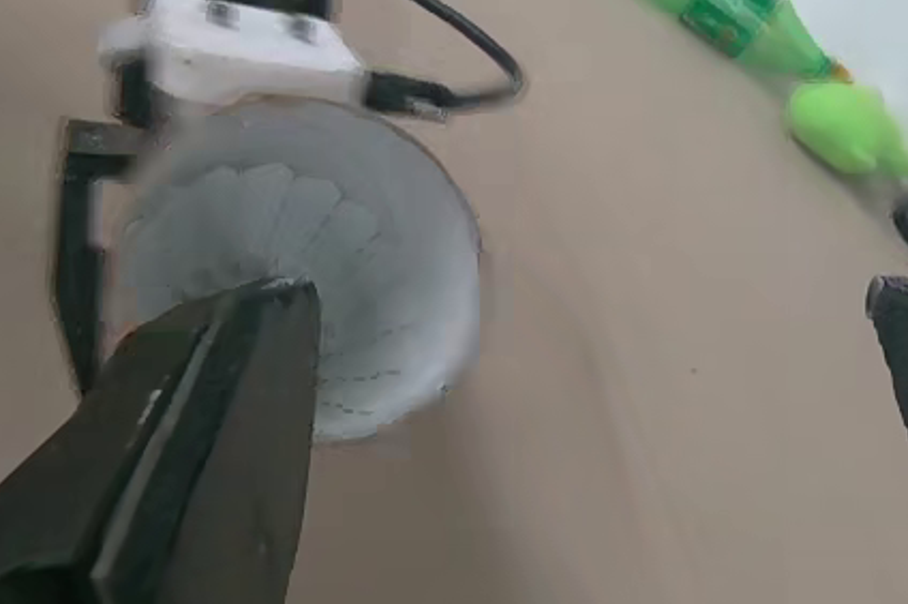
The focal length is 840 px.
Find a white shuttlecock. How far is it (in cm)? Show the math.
Location: (311, 191)
Edge pixels: (148, 162), (473, 351)
Size in pixels = √((473 - 148)² + (351 - 162)²) = 376 px
Real size ≈ 6.9 cm
Distance from the camera = focal length · real size / size in pixels = 840 · 6.9 / 376 = 15.4 cm
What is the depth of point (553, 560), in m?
0.30
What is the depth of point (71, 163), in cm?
22.8
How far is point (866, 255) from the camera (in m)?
0.59
